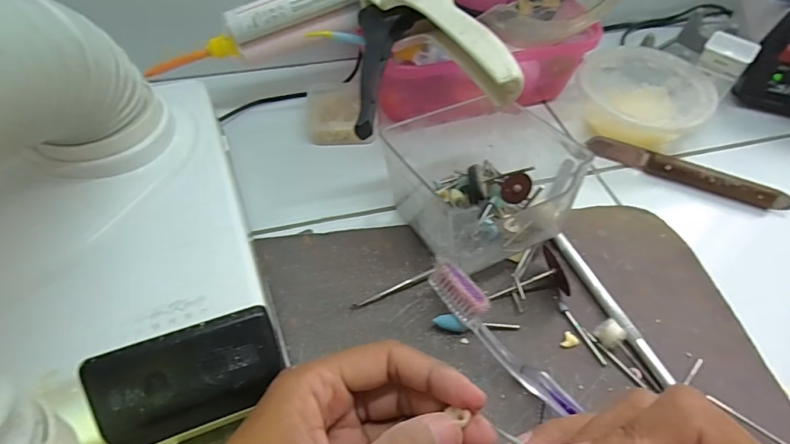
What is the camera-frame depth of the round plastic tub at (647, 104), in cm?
38.2
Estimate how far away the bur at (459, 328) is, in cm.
26.7
